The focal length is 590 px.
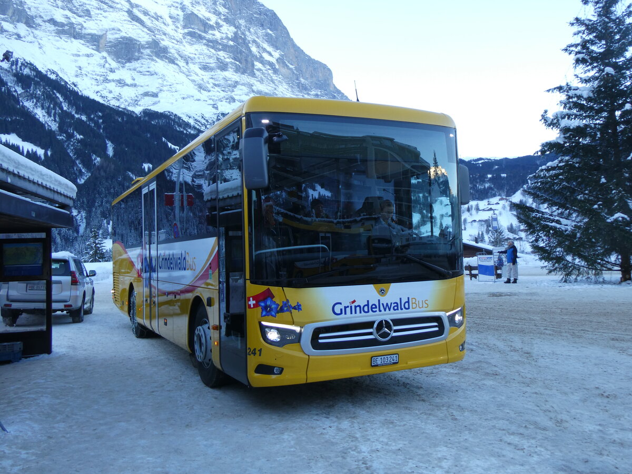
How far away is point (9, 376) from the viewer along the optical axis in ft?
24.9

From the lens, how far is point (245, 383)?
17.8 ft

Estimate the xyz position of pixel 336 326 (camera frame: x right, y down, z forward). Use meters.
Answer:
(0.19, 0.82, 5.38)

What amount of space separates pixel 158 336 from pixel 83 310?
5193 mm

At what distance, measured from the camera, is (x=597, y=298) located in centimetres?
1627

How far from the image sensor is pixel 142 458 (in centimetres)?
439

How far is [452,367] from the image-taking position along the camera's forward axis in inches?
296

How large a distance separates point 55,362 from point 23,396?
90.7 inches

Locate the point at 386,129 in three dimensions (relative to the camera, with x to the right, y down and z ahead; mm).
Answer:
(709, -1073, 5883)

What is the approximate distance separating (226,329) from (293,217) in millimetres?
1378

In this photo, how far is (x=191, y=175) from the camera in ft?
24.0

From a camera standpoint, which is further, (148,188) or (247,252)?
(148,188)

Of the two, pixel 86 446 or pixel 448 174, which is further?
pixel 448 174

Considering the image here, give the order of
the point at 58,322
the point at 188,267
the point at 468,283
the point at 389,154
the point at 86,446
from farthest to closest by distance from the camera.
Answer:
the point at 468,283 → the point at 58,322 → the point at 188,267 → the point at 389,154 → the point at 86,446

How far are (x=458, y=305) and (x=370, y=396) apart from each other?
1.33 m

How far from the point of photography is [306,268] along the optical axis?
5.32m

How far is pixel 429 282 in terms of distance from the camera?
230 inches

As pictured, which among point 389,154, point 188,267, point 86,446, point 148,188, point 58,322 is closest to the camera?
point 86,446

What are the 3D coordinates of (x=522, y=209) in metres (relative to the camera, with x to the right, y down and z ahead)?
(8.05, -1.06, 22.88)

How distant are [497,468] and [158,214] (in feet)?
21.0

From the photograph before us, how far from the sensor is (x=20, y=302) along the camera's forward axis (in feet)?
29.3

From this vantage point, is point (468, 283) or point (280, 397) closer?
point (280, 397)

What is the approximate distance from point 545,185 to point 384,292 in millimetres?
18442
